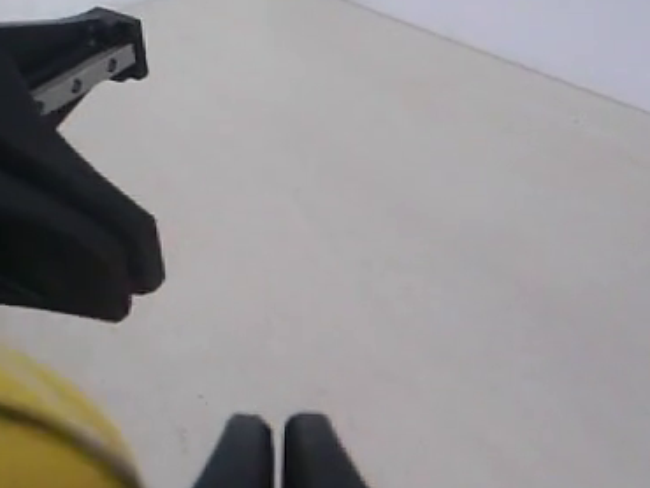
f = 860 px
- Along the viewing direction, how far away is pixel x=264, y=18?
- 83.6 centimeters.
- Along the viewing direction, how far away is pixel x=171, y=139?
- 63.1 centimeters.
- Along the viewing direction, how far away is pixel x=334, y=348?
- 41.8 centimeters.
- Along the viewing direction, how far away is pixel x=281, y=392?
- 39.6 centimeters.
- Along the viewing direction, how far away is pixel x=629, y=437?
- 35.5 centimeters.
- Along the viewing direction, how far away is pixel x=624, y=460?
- 34.6 centimeters.
